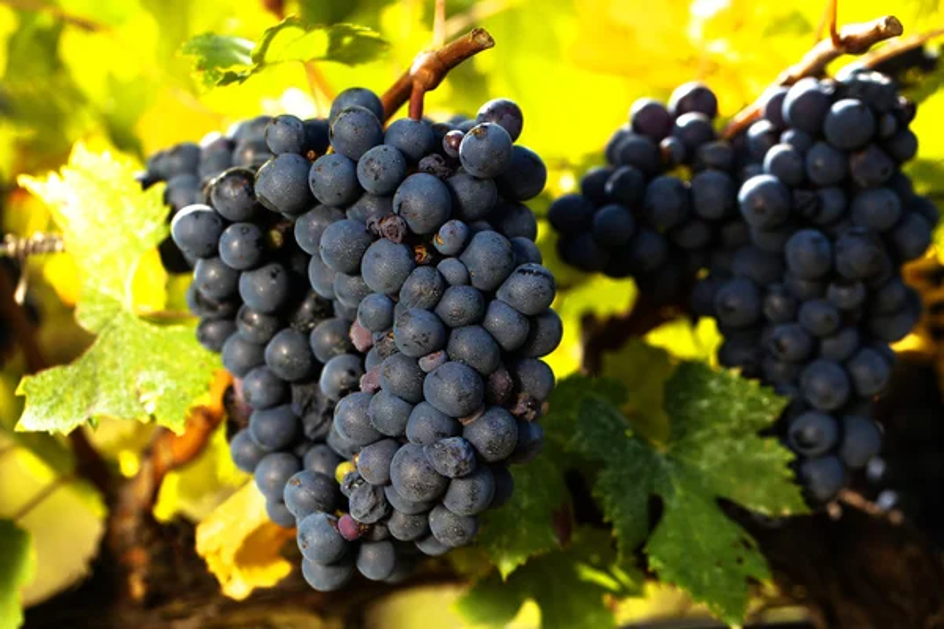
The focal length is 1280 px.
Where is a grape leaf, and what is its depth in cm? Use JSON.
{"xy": [109, 305], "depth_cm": 39.3}
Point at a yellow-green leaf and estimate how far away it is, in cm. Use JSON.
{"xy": [121, 379], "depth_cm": 37.7}
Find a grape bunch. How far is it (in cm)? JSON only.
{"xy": [379, 324], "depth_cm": 32.3}
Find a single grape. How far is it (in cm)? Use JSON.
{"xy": [285, 184], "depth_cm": 33.1}
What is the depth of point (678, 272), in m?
0.437
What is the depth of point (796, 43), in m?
0.497
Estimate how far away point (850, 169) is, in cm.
40.0
